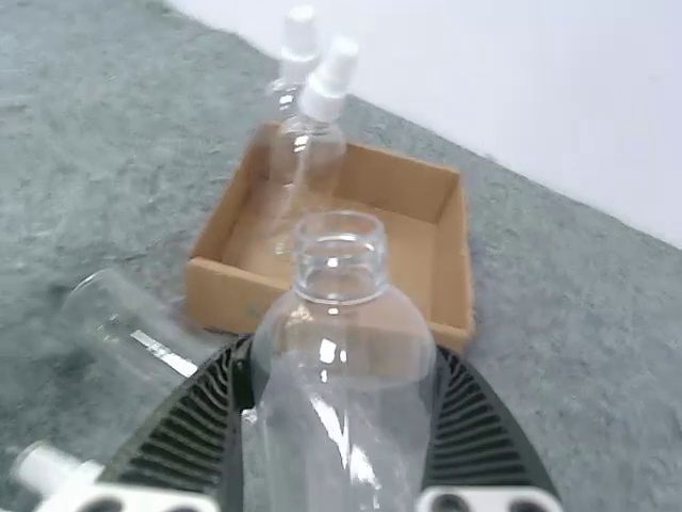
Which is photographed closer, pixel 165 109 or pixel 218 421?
pixel 218 421

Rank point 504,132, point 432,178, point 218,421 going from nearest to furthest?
point 218,421
point 432,178
point 504,132

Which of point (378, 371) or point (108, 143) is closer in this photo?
point (378, 371)

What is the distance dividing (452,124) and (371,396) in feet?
1.791

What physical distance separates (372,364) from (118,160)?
1.387 feet

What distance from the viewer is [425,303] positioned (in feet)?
1.362

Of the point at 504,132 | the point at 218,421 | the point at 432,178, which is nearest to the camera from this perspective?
the point at 218,421

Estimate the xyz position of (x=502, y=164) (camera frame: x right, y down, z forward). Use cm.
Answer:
(19.3, -11.7, 61.2)

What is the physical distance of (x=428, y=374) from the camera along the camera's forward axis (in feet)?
0.387

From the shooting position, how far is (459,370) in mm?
114

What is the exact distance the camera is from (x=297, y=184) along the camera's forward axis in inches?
15.04

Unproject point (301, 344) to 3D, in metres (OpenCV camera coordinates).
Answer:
(-0.012, 0.021, 0.118)

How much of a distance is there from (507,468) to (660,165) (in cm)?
56.3

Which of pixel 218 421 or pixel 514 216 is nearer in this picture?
pixel 218 421

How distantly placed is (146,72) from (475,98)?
1.265 ft

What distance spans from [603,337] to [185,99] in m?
0.496

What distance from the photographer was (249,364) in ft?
0.397

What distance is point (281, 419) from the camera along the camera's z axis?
4.68 inches

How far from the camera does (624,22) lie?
0.469m

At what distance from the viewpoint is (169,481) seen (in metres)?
0.081

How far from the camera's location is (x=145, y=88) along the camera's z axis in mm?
534

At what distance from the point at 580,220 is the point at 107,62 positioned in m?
0.575

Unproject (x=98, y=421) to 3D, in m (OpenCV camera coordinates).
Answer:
(-0.149, 0.097, 0.284)
